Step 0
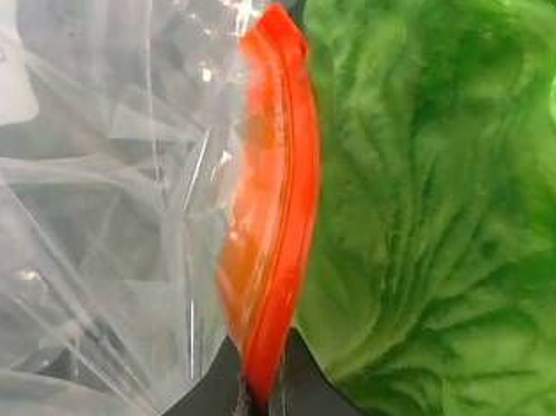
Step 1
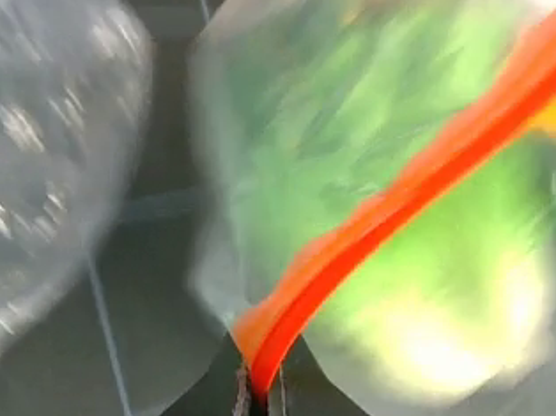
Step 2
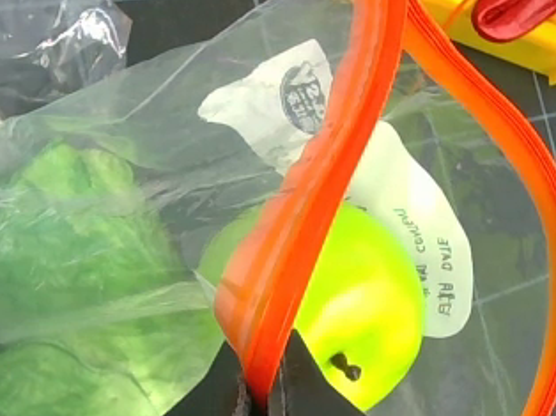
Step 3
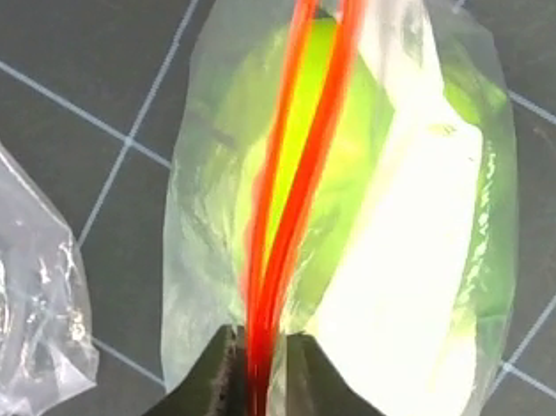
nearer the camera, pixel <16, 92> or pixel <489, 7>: pixel <489, 7>
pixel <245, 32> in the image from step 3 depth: 32.8 cm
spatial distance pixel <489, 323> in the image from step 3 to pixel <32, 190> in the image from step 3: 22.6 cm
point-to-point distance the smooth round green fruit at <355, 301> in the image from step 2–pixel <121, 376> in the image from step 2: 7.3 cm
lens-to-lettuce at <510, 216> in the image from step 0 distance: 10.6 cm
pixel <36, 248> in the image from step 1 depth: 34.8 cm
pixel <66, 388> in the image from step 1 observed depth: 34.0 cm
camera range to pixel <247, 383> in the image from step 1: 10.7 cm
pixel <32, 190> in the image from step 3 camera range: 34.5 cm
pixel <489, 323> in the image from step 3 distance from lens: 30.1 cm
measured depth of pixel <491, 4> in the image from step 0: 11.0 cm
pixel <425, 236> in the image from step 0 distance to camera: 11.4 cm
